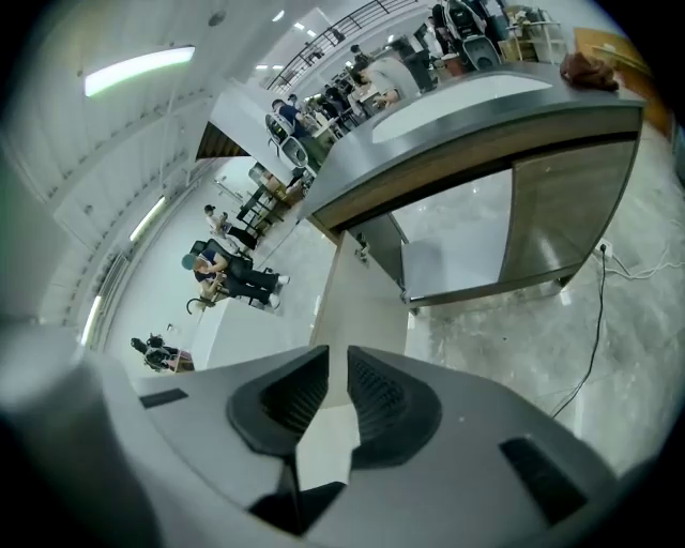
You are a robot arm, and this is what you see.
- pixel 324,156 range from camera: 7 ft
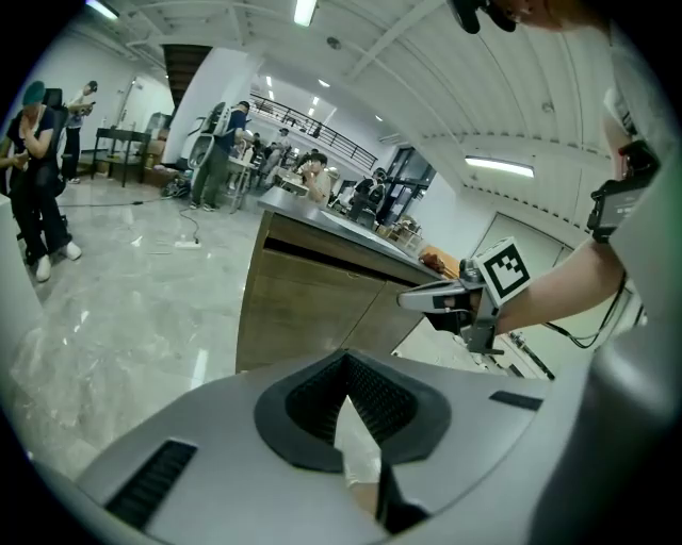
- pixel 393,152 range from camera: 20 ft
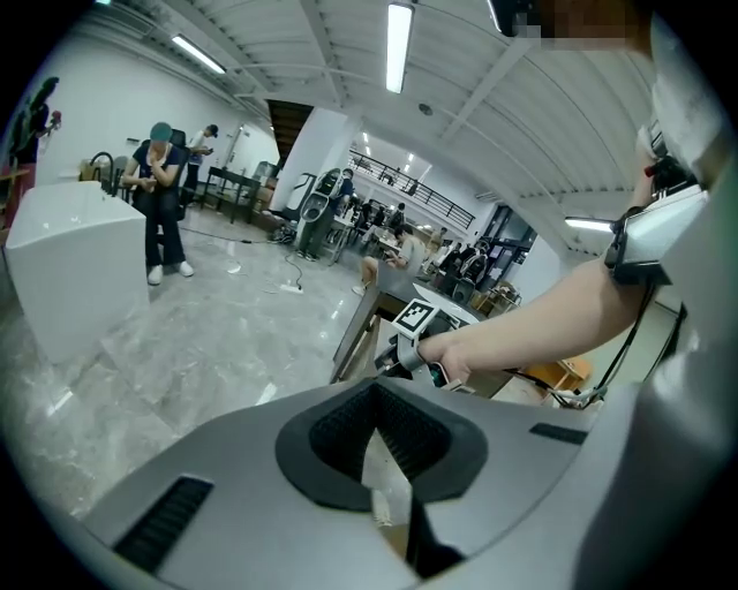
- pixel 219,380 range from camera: 2 ft
